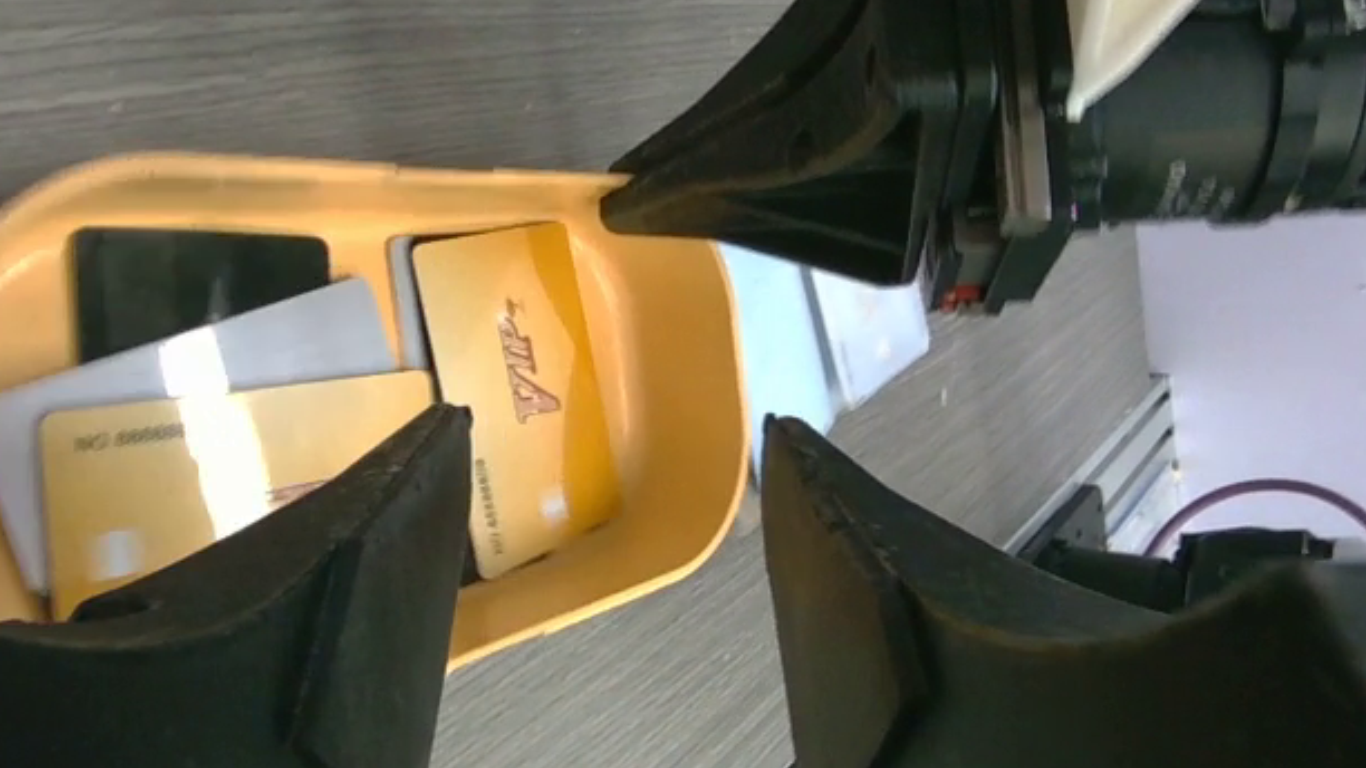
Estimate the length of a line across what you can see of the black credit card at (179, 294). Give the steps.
Physical size: about 4.3 cm
Opposite edges: (77, 294), (295, 294)
Apparent size = 295 - 77 = 218 px
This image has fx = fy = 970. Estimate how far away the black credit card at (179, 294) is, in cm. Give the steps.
Distance from the camera = focal length * physical size / apparent size = 970 * 4.3 / 218 = 19.1 cm
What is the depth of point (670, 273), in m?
0.270
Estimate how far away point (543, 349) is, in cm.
26.1
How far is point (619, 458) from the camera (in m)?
0.279
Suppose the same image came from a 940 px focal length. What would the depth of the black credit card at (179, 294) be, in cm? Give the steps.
Distance from the camera = focal length * physical size / apparent size = 940 * 4.3 / 218 = 18.5 cm
